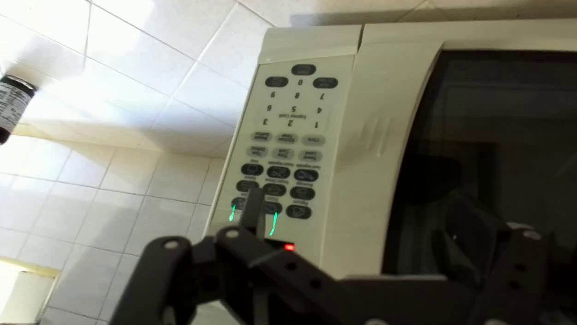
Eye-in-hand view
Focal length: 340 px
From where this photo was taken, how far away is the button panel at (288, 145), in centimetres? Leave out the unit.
22.2
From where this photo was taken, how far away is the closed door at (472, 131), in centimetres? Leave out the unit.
21.8
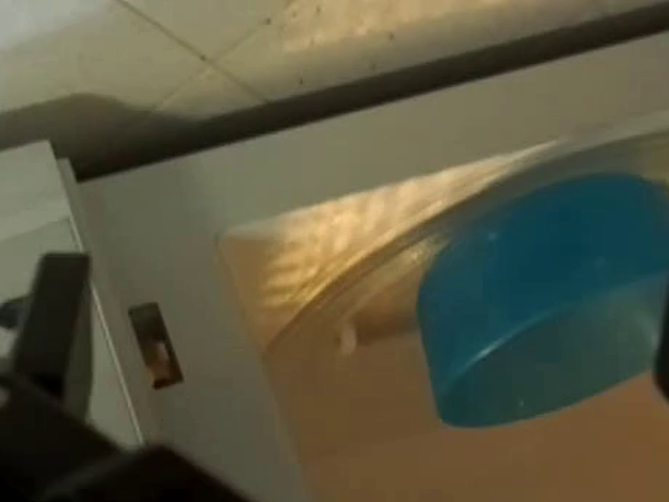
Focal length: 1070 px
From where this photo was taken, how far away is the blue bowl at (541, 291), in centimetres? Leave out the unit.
35.4
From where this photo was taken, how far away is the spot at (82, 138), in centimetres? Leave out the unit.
35.1
